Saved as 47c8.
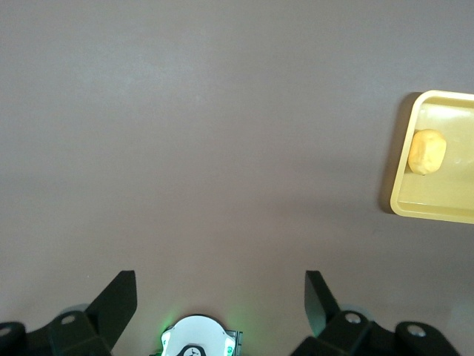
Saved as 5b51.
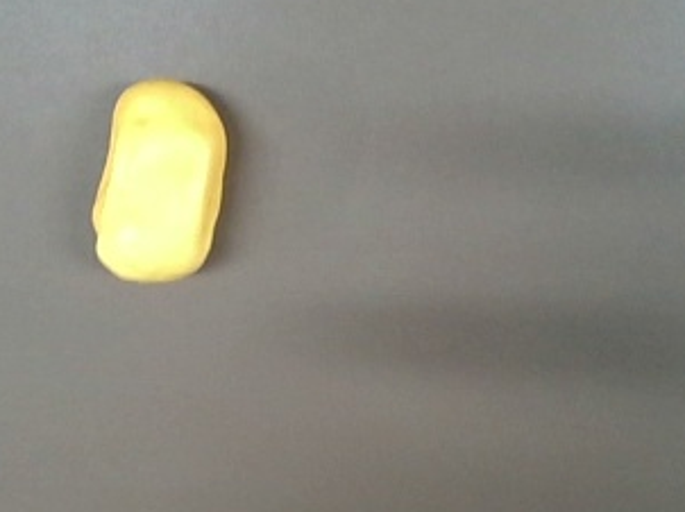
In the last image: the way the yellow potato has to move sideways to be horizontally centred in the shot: right.
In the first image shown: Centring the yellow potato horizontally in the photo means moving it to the left.
